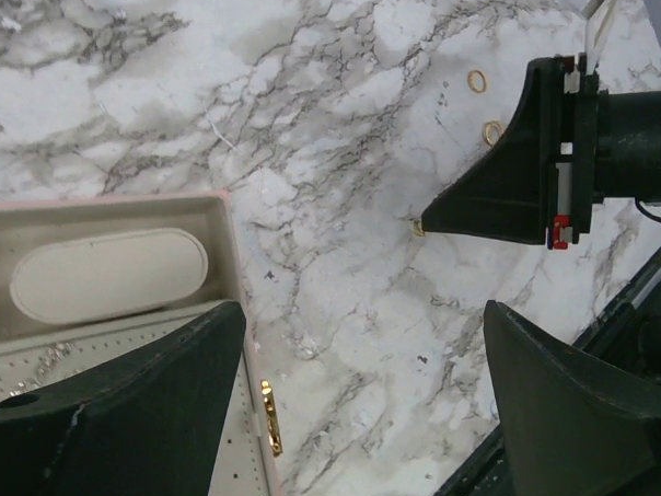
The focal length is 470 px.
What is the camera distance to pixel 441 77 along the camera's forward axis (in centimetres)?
39.9

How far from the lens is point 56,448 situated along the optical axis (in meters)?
0.07

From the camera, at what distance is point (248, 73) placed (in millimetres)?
328

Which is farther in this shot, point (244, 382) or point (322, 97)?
point (322, 97)

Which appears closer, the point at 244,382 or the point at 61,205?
the point at 61,205

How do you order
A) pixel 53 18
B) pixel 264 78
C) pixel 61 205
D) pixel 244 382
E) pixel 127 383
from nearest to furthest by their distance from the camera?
pixel 127 383, pixel 61 205, pixel 244 382, pixel 53 18, pixel 264 78

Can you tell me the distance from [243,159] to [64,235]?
0.12m

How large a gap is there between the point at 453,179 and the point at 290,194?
0.15 metres

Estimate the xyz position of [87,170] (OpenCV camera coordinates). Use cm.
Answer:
(-13.5, -4.4, 28.2)

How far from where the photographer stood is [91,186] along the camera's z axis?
282 millimetres

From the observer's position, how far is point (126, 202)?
0.21m

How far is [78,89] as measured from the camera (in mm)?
285

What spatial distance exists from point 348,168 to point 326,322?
0.373 feet

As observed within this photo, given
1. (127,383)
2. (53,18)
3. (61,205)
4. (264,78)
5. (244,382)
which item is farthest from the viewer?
(264,78)

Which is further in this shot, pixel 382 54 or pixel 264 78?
pixel 382 54

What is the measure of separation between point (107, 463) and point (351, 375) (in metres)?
0.27

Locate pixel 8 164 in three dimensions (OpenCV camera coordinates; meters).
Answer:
(-0.167, -0.043, 0.268)

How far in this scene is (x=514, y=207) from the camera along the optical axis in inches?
10.65

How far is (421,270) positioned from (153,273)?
218mm

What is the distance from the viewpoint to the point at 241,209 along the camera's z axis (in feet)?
1.04

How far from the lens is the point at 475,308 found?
1.281ft

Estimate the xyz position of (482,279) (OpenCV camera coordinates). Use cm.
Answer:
(13.1, 2.7, 39.6)

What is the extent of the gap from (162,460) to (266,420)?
13.4 centimetres
